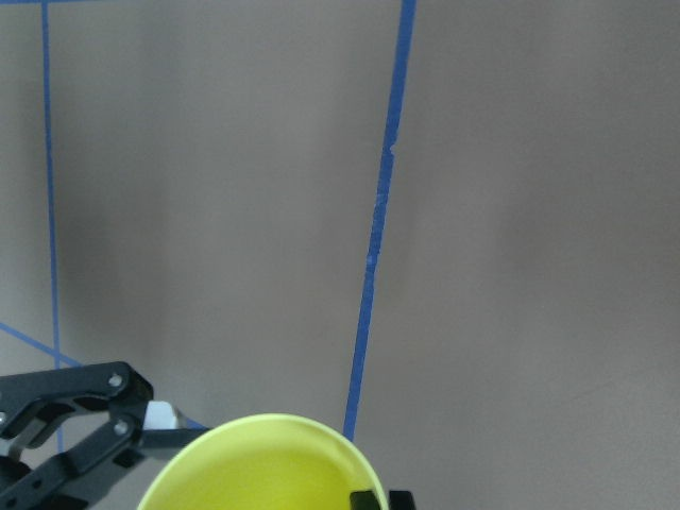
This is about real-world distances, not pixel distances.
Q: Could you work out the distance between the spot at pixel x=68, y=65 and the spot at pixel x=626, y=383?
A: The distance is about 550 mm.
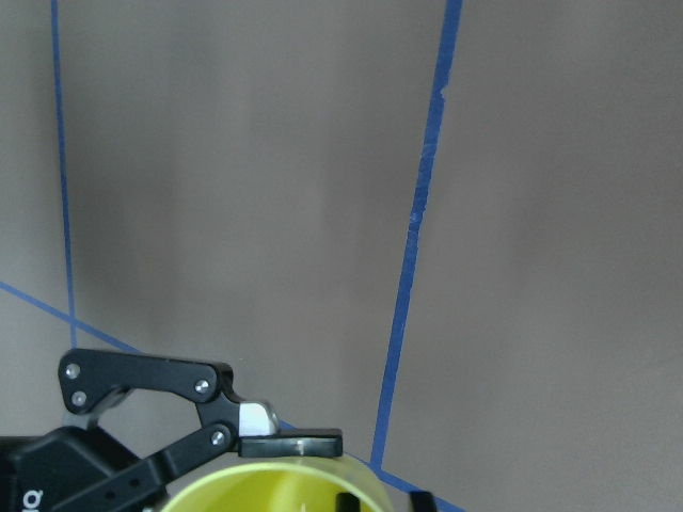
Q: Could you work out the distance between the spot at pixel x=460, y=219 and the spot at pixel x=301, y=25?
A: The distance is about 173 mm.
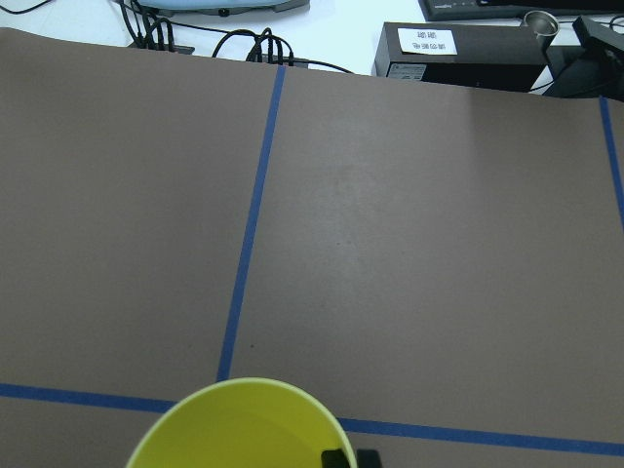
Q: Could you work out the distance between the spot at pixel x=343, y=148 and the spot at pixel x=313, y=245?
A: The distance is about 124 mm.
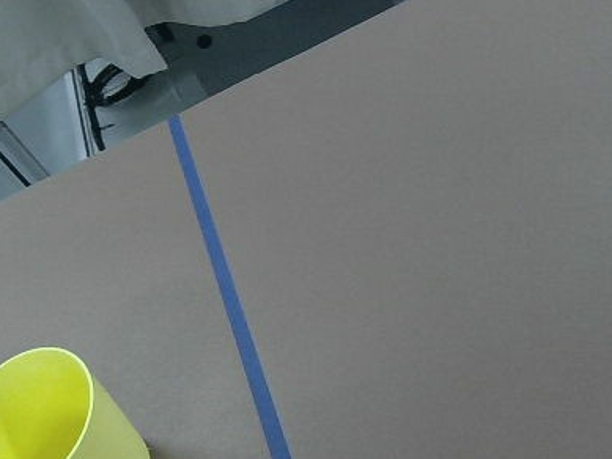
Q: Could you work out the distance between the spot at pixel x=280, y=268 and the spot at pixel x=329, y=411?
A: The distance is about 102 mm.
